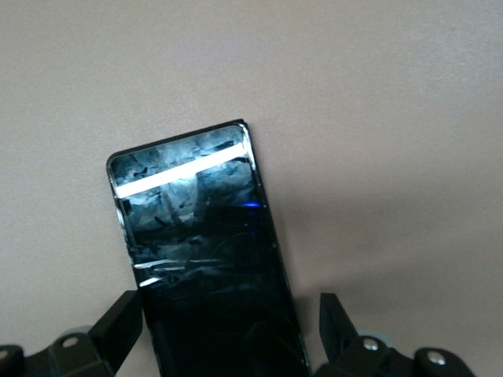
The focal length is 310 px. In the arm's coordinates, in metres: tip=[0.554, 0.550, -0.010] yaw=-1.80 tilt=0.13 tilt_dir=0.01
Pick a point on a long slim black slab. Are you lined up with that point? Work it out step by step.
Long slim black slab: at (204, 259)
Where the gripper would land: (233, 300)
Offset right in the image ≈ -0.011 m
Offset up in the image ≈ 0.026 m
Image right, in the arm's axes = (cos(yaw), sin(yaw)) = (cos(-1.80), sin(-1.80)) = (-0.227, -0.974)
Image up, in the arm's axes = (-sin(yaw), cos(yaw)) = (0.974, -0.227)
Move = offset right × image right + offset up × image up = -0.011 × (-0.227, -0.974) + 0.026 × (0.974, -0.227) = (0.028, 0.005) m
New position = tip + move = (0.554, 0.550) + (0.028, 0.005) = (0.582, 0.555) m
Distance to move = √(0.028² + 0.005²) = 0.028 m
Lined up (within 0.02 m)? 0.028 ≥ 0.02, so no
